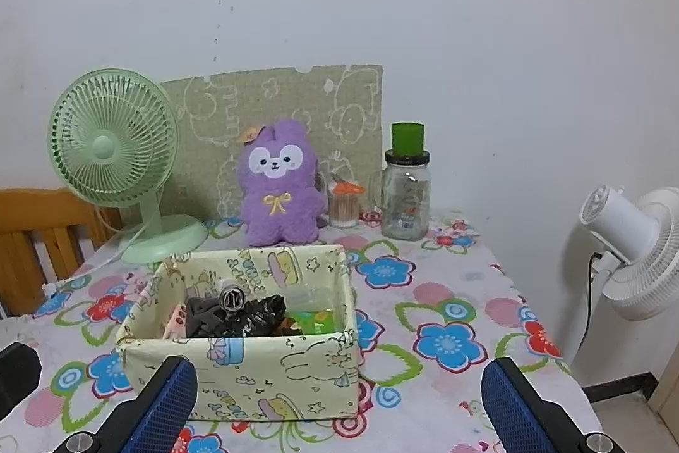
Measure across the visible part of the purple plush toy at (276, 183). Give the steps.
True size: about 12.9 cm
Endpoints: (240, 186), (315, 180)
Size in the image = sqrt((315 - 240)^2 + (186 - 180)^2) = 75 px
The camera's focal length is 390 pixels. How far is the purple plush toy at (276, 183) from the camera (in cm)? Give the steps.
Distance = focal length * true size / size in the image = 390 * 12.9 / 75 = 67.1 cm
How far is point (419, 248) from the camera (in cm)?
60.8
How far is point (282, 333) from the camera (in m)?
0.336
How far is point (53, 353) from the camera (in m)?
0.387
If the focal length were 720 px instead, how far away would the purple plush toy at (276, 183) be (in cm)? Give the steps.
Distance = focal length * true size / size in the image = 720 * 12.9 / 75 = 123.8 cm
